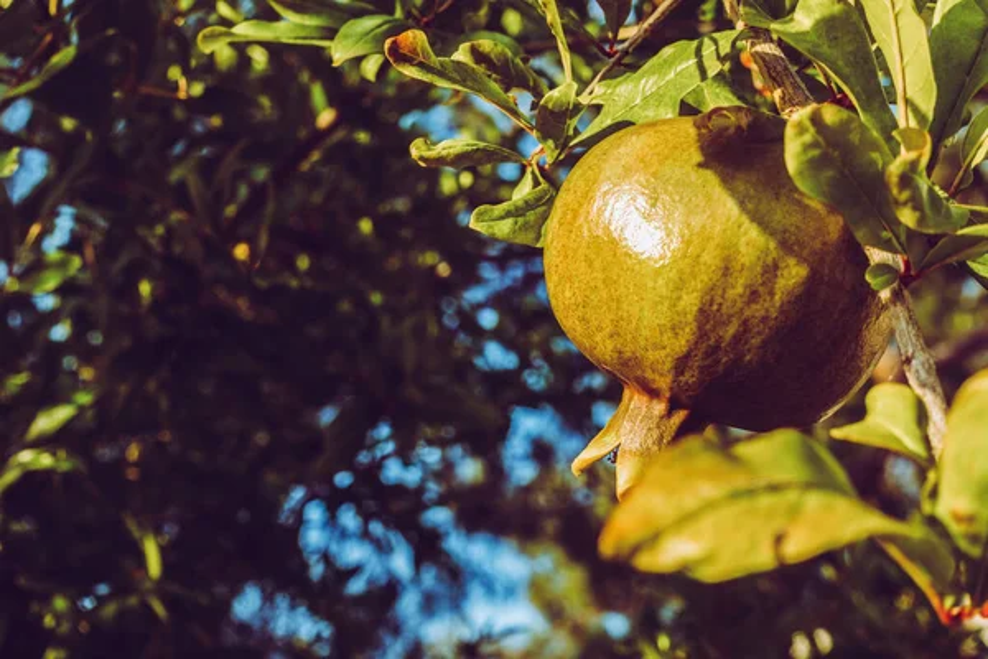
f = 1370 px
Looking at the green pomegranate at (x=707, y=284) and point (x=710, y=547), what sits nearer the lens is point (x=710, y=547).
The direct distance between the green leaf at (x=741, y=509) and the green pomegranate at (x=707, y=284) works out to 99mm.
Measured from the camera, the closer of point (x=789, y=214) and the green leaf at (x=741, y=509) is the green leaf at (x=741, y=509).
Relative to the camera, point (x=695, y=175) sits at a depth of 345mm.
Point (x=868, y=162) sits 313mm from the camera.
